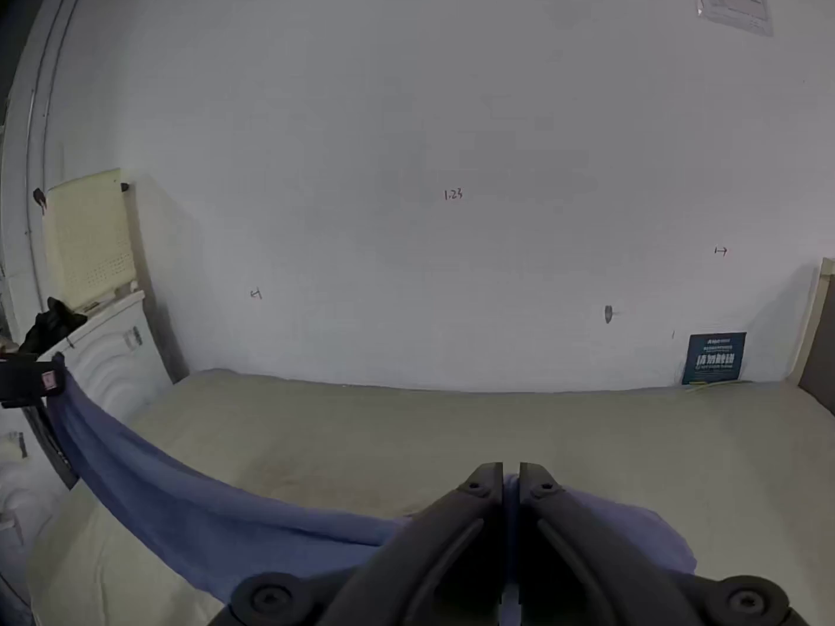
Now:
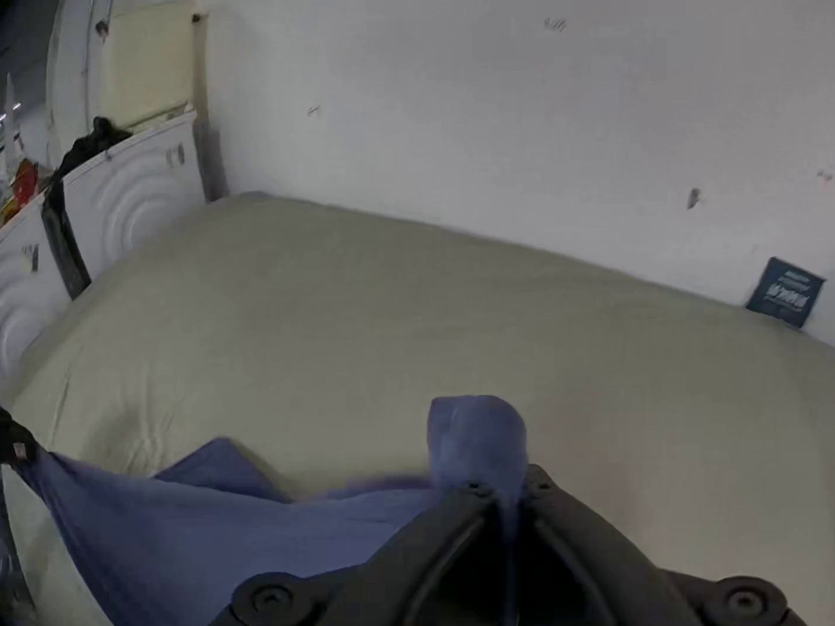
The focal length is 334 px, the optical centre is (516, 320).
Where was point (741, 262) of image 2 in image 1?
[664, 349]
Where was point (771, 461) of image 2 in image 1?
[722, 522]
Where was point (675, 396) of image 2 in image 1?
[628, 499]
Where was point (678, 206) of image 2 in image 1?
[595, 322]
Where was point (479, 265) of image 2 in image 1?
[440, 426]
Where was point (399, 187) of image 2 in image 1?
[350, 358]
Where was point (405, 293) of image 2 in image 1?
[386, 470]
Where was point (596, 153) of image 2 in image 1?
[515, 300]
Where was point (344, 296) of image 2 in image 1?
[336, 483]
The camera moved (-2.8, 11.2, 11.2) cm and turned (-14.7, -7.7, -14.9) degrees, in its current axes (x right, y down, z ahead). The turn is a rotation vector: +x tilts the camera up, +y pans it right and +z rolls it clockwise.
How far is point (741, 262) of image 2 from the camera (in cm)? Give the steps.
Same point in image 1: (664, 349)
Lens distortion: too large to triangulate
Depth by eye ≈ 62.5 cm
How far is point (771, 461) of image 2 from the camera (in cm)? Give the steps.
Same point in image 1: (722, 522)
Lens distortion: too large to triangulate
Depth by eye ≈ 32.8 cm
